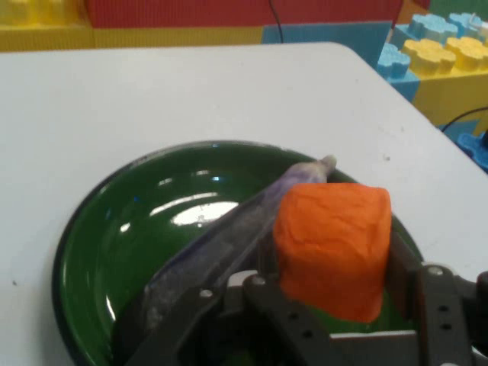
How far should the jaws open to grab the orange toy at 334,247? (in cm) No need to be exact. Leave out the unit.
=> 4
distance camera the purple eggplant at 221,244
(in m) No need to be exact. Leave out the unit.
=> 0.27
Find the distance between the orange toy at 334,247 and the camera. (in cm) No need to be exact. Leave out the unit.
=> 16
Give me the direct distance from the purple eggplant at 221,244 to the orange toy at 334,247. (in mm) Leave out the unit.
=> 117
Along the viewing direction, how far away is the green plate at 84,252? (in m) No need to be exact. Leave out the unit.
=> 0.28
